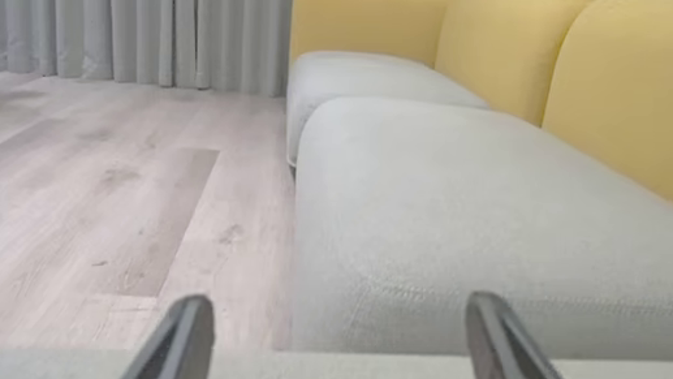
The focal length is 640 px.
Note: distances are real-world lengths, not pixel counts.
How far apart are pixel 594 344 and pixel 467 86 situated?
1.72 meters

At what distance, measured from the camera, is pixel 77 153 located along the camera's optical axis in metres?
2.13

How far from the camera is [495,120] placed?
142.0 centimetres

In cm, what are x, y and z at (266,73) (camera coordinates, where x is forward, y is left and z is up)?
(365.8, 38.9, 63.9)

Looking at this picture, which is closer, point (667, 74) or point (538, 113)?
point (667, 74)

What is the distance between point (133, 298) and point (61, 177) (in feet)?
2.68

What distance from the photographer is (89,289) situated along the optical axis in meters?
1.23

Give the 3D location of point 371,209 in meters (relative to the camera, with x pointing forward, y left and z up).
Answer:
(0.767, -0.043, -0.025)

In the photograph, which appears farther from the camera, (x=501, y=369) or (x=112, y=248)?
(x=112, y=248)

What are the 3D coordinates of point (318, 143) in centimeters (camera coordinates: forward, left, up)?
(124.2, 3.4, 8.5)

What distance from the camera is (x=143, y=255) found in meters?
1.40

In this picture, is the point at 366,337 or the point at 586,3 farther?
the point at 586,3

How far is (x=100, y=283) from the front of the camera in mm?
1258

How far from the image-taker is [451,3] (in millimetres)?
2747

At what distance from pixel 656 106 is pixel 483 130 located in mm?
304

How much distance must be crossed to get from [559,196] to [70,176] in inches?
59.70

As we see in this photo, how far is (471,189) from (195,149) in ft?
5.49

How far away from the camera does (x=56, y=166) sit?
1990mm

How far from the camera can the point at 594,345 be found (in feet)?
1.99

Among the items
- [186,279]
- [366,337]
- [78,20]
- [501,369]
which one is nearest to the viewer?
[501,369]

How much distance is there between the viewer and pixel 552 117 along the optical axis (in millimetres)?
1586

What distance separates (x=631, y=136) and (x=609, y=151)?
0.08m

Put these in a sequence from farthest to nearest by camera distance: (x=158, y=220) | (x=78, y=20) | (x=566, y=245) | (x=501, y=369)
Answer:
(x=78, y=20), (x=158, y=220), (x=566, y=245), (x=501, y=369)
